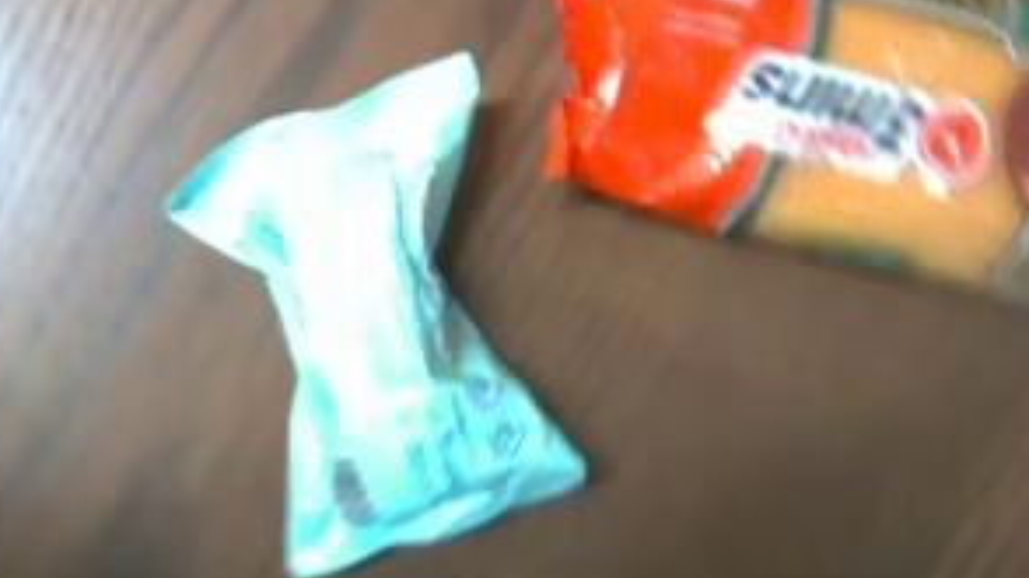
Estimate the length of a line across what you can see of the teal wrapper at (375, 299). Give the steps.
True size ≈ 11.7 cm
Edges: (313, 114), (454, 533)
Apparent size = sqrt((454 - 313)^2 + (533 - 114)^2) = 442 px
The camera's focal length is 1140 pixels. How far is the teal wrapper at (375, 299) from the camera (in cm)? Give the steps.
Distance from the camera = focal length * true size / apparent size = 1140 * 11.7 / 442 = 30.2 cm
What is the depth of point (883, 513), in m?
0.35
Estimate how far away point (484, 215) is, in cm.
32.3
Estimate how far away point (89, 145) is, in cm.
31.0
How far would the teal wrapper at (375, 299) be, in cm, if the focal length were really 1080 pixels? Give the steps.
Distance from the camera = focal length * true size / apparent size = 1080 * 11.7 / 442 = 28.6 cm
